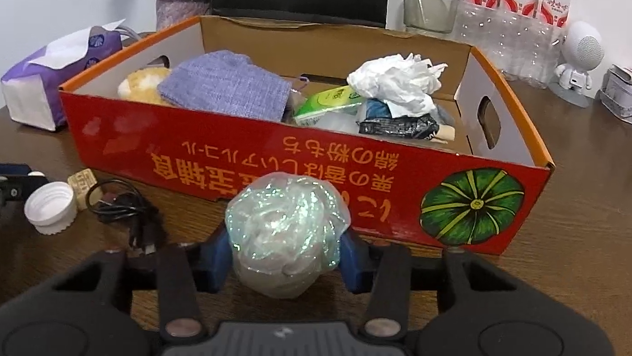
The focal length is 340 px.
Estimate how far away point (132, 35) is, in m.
0.575
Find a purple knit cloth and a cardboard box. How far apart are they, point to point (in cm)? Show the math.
Purple knit cloth: at (223, 81), depth: about 27.3 cm
Cardboard box: at (469, 192), depth: about 15.8 cm
Offset across the image: about 16.7 cm
Depth offset = 27.3 - 15.8 = 11.5 cm
Distance = sqrt(offset across the image^2 + depth offset^2) = sqrt(16.7^2 + 11.5^2) = 20.3 cm
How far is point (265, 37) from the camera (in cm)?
38.6
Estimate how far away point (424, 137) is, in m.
0.198
